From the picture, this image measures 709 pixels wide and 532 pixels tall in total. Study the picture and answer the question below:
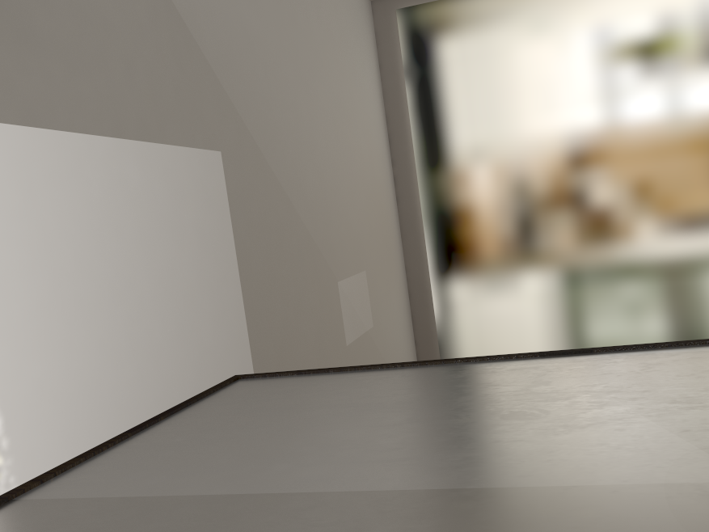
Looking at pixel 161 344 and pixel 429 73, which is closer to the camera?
pixel 161 344

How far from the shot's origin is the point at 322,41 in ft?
11.4

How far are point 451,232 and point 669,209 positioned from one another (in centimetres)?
127

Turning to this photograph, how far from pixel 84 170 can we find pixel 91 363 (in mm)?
443

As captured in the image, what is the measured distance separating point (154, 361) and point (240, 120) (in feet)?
3.26

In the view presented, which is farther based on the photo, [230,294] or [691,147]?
[691,147]

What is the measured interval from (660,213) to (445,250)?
49.8 inches

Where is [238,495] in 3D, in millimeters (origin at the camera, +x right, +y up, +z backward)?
(-98, -195, -614)

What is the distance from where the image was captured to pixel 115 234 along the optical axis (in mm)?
1751

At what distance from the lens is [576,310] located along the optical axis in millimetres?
4262

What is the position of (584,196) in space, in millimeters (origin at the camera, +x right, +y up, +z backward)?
(1359, 412, -4192)

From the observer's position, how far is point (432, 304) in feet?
14.9

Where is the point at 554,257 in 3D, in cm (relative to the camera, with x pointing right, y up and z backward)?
(120, 5, -427)

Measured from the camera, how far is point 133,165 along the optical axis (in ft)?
6.09

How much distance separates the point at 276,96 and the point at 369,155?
129cm

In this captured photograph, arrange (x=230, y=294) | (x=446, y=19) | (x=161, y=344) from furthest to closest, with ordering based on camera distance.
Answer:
1. (x=446, y=19)
2. (x=230, y=294)
3. (x=161, y=344)

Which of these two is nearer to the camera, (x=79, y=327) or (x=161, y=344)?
(x=79, y=327)

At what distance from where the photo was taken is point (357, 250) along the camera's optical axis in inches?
143

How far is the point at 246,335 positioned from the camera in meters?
2.35

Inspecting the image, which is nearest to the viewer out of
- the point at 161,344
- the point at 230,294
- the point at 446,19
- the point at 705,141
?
the point at 161,344

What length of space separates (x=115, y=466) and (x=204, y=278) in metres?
1.41

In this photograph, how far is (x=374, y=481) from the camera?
60 centimetres

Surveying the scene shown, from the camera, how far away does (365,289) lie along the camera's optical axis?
3678 millimetres
